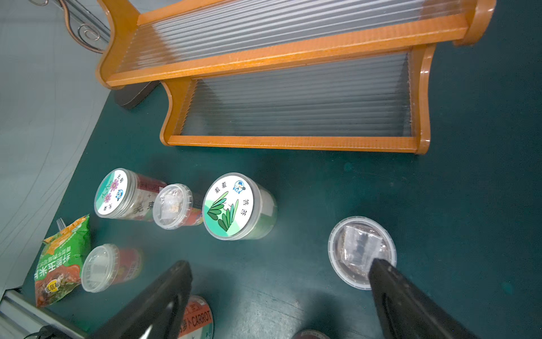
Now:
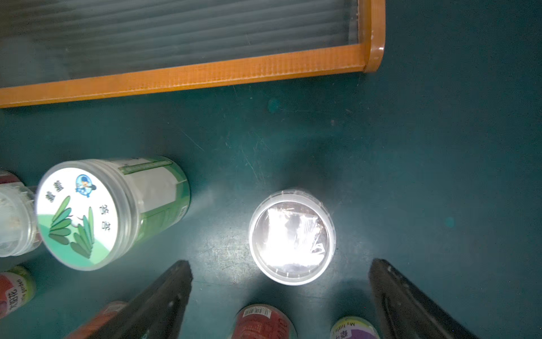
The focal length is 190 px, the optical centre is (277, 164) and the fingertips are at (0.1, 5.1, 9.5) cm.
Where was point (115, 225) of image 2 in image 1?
[249, 213]
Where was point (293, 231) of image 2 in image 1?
[362, 246]
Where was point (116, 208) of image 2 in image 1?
[253, 202]
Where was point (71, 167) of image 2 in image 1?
[235, 175]
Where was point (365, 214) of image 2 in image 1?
[420, 261]
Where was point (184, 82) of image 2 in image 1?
[295, 144]
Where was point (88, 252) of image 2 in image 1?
[227, 227]
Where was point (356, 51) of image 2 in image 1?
[410, 140]
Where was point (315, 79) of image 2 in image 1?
[379, 154]
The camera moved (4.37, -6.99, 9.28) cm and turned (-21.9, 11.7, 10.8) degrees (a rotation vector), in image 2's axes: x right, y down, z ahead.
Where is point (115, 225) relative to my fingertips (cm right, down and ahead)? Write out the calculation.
Match in image 1: (249, 213)
Lens distortion: small
Without the rotation = (249, 213) rotated by (21.9, -11.7, -10.8) degrees = (212, 148)
Parallax in x = 212 - 115 = 97 px
Pixels from centre = 212 - 277 = -65 px
Depth = (focal length · move right - pixels from centre · move ahead) / parallax = (190 · 4.37 - (-65) · 9.28) / 97 = (830.3 - (-603.2)) / 97 = 1433.5 / 97 = 14.8 cm
Right of the camera ≈ -12.7 cm
Down from the camera ≈ 4.4 cm
Offset = (right, down, depth) - fingertips = (-12.7, 4.4, 14.8) - (0.1, 5.1, 9.5) = (-12.8, -0.7, 5.3) cm
Between the fingers? no
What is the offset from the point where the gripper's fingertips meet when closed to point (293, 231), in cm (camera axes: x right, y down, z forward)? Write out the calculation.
Match in image 1: (362, 246)
Lens distortion: small
Without the rotation = (362, 246) rotated by (21.9, -11.7, -10.8) degrees = (320, 155)
Parallax in y = 155 - 231 = -76 px
Pixels from centre = 155 - 164 = -9 px
Depth = (focal length · move down - pixels from centre · move ahead) / parallax = (190 · (-6.99) - (-9) · 9.28) / (-76) = (-1328.1 - (-83.52)) / (-76) = -1244.58 / (-76) = 16.4 cm
Right of the camera ≈ 1.4 cm
Down from the camera ≈ 5.3 cm
Offset = (right, down, depth) - fingertips = (1.4, 5.3, 16.4) - (0.1, 5.1, 9.5) = (1.3, 0.2, 6.9) cm
Between the fingers? no
